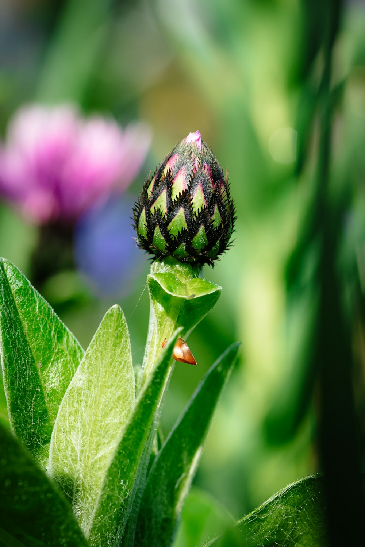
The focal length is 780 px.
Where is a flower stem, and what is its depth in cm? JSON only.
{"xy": [174, 305], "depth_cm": 13.4}
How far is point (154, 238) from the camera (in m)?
0.138
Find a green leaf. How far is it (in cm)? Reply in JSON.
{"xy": [93, 416], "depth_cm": 12.9}
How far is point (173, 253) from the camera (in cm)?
13.7
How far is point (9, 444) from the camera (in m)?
0.109
